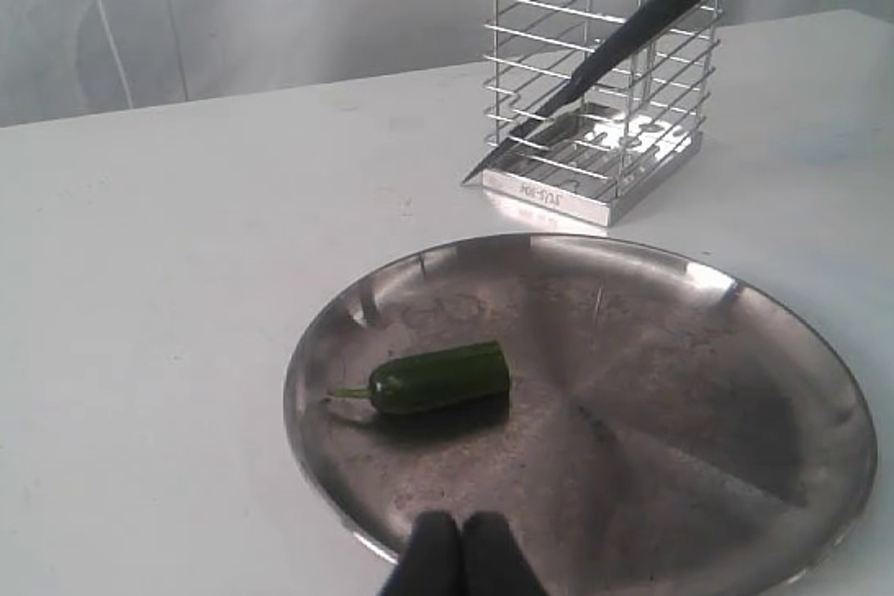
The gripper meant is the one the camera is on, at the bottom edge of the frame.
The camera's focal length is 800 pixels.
Camera distance of the steel plate @ column 678, row 457?
Its depth is about 34.4 cm.

to reach the green vegetable @ column 416, row 383 do the jaws go right?
no

Is the steel plate @ column 678, row 457 right of the gripper or left of it?
For the steel plate @ column 678, row 457, it's right.

After going 47 cm forward, am I still short of the green vegetable @ column 416, row 383?
no

